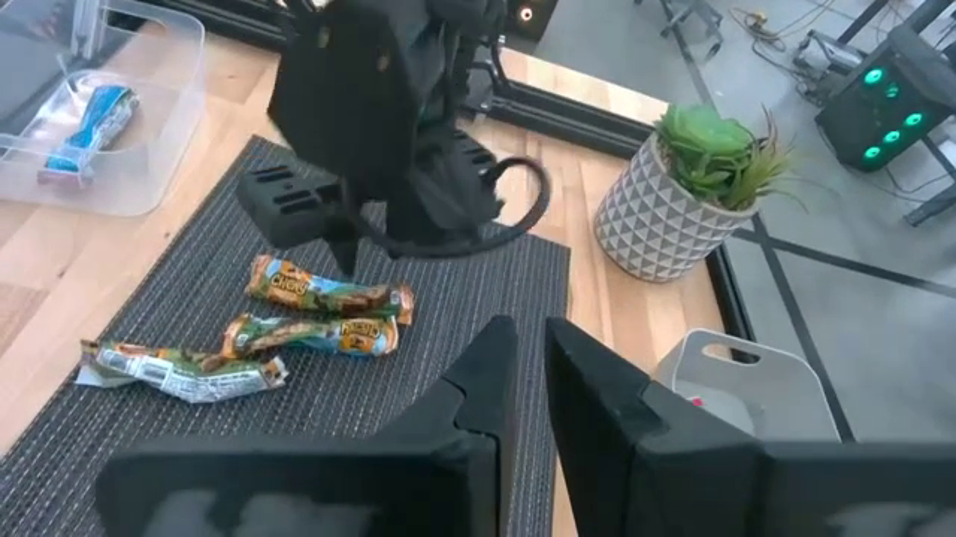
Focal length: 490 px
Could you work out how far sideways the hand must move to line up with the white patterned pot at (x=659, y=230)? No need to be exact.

For the white patterned pot at (x=659, y=230): 0.18 metres right.

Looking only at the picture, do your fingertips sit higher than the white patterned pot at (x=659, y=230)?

No.

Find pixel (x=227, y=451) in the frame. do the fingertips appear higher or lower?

The fingertips are higher in the frame.

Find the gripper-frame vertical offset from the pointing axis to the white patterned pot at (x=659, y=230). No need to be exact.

The up/down move of the end effector in its own frame that lines it up with the white patterned pot at (x=659, y=230) is 0.08 metres down.

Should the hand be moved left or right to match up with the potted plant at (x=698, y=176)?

right

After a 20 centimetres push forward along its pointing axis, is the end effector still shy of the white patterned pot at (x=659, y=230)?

Yes

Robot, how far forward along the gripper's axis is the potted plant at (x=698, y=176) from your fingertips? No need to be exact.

Something like 0.37 metres.

